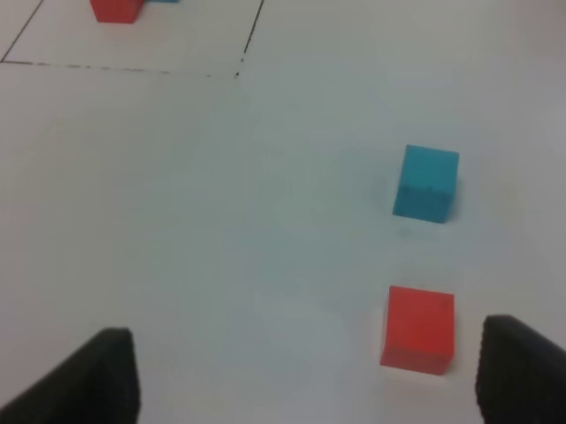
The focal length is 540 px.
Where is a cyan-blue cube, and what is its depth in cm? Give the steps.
Location: (426, 183)
Edges: (421, 219), (434, 149)
Size in pixels = √((434 - 421)² + (219 - 149)²) = 71 px
Actual size ≈ 5.3 cm
Depth = focal length · actual size / size in pixels = 540 · 5.3 / 71 = 40.3 cm
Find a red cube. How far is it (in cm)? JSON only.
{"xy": [418, 329], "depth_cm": 32.5}
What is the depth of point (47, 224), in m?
0.418
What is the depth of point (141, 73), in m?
0.522
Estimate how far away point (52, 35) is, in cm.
55.8
